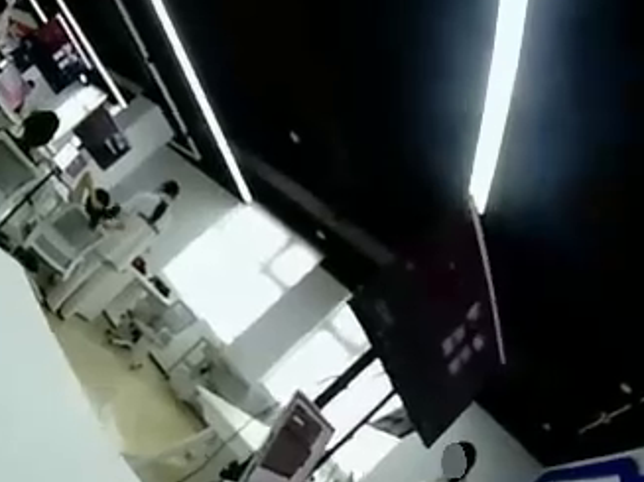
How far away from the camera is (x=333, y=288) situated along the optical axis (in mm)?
5347

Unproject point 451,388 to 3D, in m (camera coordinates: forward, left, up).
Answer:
(0.968, -0.332, -0.360)

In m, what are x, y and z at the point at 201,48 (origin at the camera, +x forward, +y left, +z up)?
(4.070, 1.245, 2.154)

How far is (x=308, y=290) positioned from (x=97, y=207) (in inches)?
125.03

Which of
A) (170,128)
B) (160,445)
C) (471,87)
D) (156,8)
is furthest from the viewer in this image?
(170,128)

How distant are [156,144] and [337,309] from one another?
12.940 feet

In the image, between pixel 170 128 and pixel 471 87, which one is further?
pixel 170 128

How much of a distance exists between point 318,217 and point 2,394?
4327 millimetres

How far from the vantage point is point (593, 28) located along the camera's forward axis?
55.77 inches

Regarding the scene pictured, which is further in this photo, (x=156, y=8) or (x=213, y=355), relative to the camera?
(x=213, y=355)

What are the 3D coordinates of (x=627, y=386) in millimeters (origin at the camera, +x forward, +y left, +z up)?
(2013, -1964, -795)

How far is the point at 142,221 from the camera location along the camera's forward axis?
3.275 meters

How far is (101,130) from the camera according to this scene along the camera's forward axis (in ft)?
10.172

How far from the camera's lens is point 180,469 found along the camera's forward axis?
2740mm

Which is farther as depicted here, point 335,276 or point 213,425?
point 335,276

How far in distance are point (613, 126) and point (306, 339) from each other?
409.2 centimetres

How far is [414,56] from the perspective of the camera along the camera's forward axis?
8.027 ft

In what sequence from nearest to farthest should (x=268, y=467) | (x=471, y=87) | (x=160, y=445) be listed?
(x=268, y=467), (x=471, y=87), (x=160, y=445)

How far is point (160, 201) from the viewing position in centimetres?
341.9

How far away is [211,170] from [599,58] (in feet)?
18.873

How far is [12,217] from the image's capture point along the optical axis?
2894 mm

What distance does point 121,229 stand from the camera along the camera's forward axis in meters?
3.155

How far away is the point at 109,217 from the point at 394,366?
256.9 centimetres
